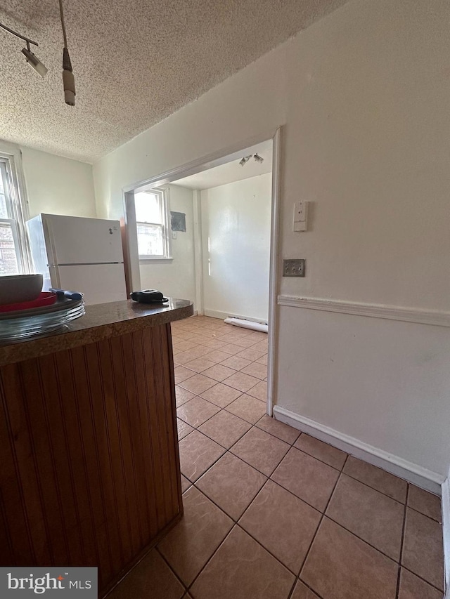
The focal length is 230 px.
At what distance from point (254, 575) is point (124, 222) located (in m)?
3.15

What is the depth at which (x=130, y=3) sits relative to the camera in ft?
3.86

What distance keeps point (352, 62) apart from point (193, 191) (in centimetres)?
356

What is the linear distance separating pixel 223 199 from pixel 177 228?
3.21ft

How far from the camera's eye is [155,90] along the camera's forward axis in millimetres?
1810

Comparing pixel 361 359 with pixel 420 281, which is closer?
pixel 420 281

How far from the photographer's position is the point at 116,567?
0.87 meters

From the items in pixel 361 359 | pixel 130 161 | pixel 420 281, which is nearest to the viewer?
pixel 420 281

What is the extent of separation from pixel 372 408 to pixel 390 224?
1.01 metres

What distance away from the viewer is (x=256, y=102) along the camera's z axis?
152cm

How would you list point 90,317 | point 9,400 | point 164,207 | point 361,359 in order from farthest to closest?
1. point 164,207
2. point 361,359
3. point 90,317
4. point 9,400

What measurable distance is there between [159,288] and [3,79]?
2.93 meters

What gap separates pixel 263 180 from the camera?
358 cm

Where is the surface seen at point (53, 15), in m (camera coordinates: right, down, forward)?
(-0.91, -1.50, 1.24)

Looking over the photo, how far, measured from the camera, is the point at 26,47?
55.1 inches

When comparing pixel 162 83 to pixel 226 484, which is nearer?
pixel 226 484

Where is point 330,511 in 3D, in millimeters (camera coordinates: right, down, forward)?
(501, 1004, 1111)

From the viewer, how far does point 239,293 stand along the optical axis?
13.8 ft

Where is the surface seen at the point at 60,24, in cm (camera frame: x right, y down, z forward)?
(-90, -151, 129)

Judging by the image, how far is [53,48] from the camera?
1.44m

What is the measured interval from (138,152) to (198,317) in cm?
294

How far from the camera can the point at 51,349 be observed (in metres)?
0.55

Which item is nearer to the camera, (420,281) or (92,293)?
(420,281)
